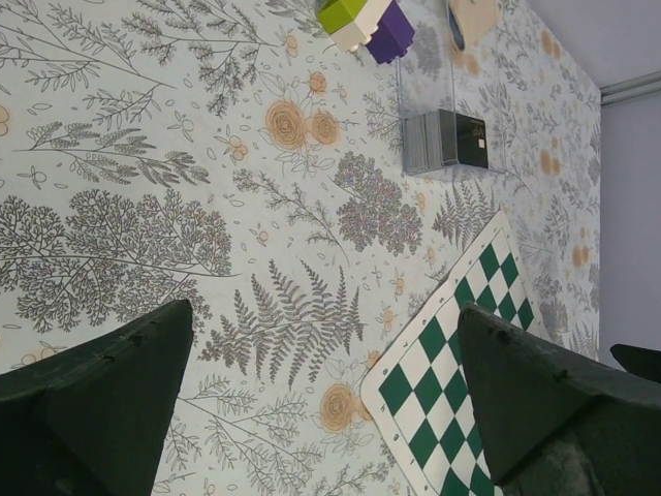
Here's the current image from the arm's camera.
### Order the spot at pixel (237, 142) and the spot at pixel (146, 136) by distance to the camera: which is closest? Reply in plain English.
The nearer to the camera, of the spot at pixel (237, 142) and the spot at pixel (146, 136), is the spot at pixel (146, 136).

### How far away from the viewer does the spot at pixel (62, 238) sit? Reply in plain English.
Looking through the camera, the spot at pixel (62, 238) is about 24.7 centimetres away.

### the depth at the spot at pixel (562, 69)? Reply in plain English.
Looking through the camera, the spot at pixel (562, 69) is about 76.0 centimetres away.

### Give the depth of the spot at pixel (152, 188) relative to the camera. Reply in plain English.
The spot at pixel (152, 188) lies at roughly 28.3 centimetres from the camera.

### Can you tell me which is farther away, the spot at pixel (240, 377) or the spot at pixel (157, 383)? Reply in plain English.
In terms of distance to the camera, between the spot at pixel (240, 377) and the spot at pixel (157, 383) the larger belongs to the spot at pixel (240, 377).

